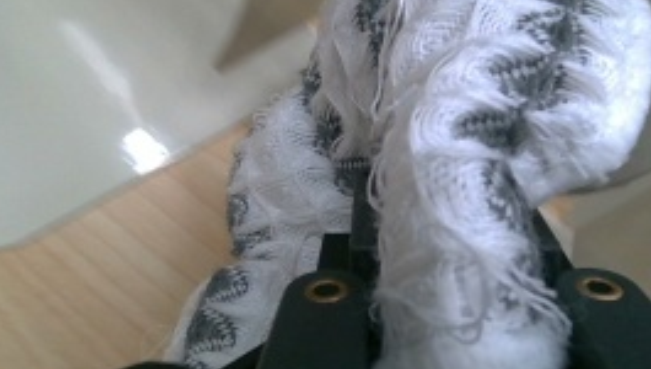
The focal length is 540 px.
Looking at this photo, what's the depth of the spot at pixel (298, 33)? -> about 21.2 centimeters
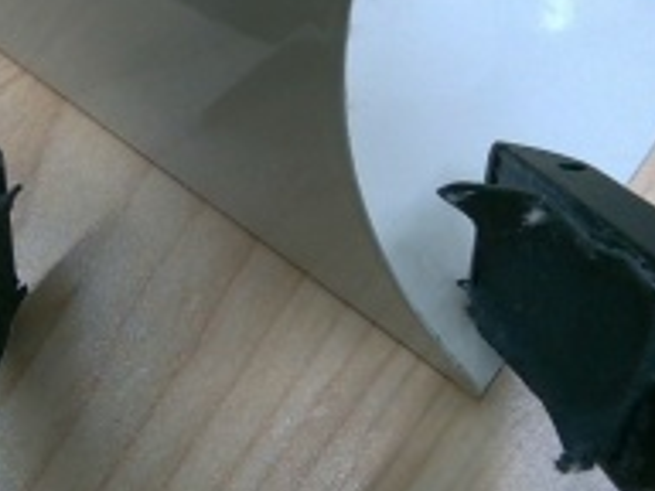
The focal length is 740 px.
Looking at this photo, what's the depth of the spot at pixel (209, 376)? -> about 10.2 centimeters
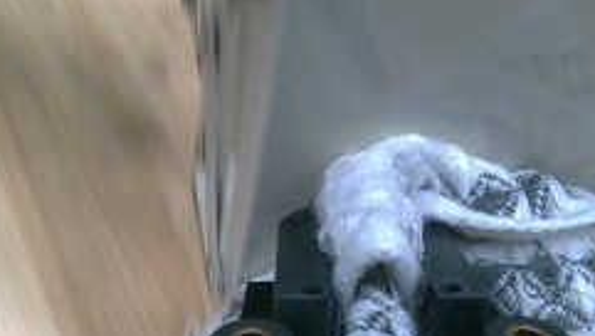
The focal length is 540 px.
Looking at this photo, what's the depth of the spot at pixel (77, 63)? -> about 24.7 centimeters
